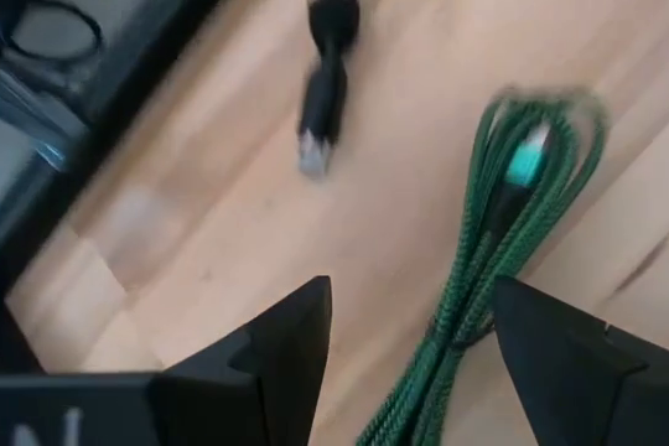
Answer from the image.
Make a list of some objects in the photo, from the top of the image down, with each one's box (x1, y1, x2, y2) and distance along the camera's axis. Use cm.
black USB cable: [297, 0, 361, 178], 15.1 cm
green braided cable: [357, 90, 607, 446], 12.9 cm

